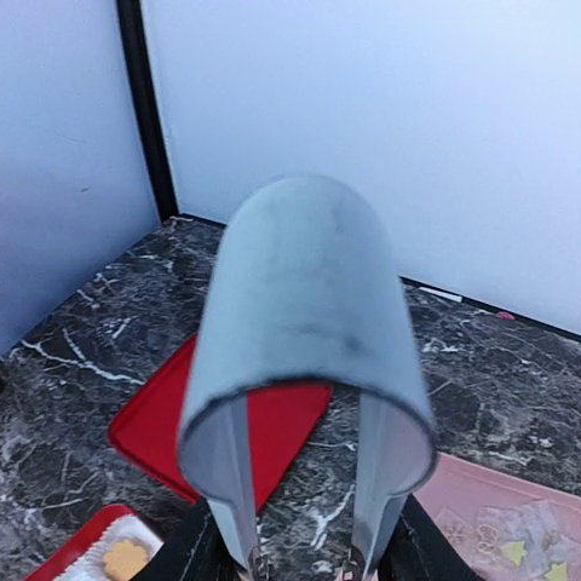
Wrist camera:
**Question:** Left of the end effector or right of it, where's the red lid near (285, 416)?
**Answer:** Left

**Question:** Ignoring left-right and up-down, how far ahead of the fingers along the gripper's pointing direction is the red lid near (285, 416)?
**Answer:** 25.0 cm

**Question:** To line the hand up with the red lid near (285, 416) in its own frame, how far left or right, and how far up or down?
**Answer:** 2.1 cm left; 20.2 cm down

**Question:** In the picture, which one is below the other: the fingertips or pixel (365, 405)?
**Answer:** The fingertips

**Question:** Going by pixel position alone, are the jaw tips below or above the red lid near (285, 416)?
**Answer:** Below

